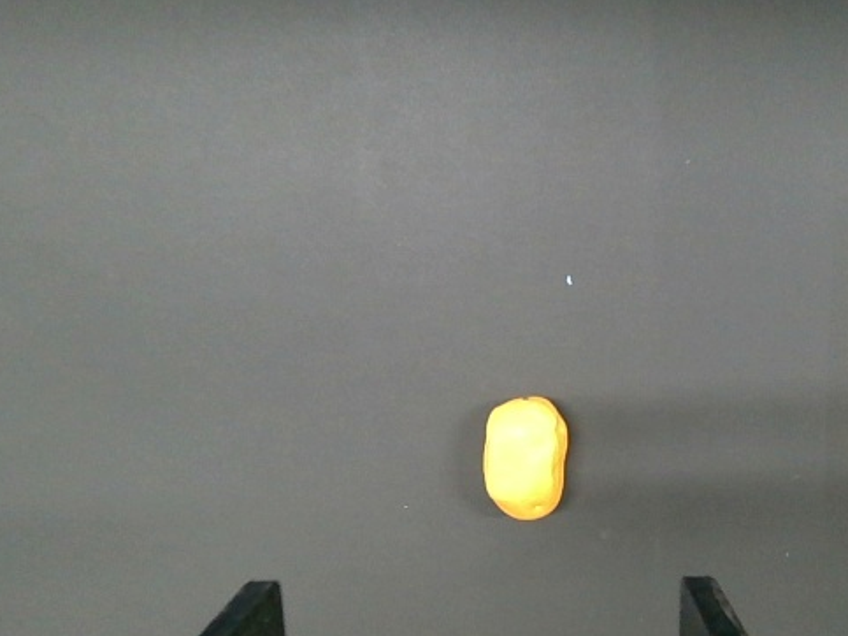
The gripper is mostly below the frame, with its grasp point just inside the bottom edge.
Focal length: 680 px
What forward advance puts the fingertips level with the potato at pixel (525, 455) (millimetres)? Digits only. 310
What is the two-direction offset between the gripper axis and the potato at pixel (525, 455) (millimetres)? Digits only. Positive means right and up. [9, -28]
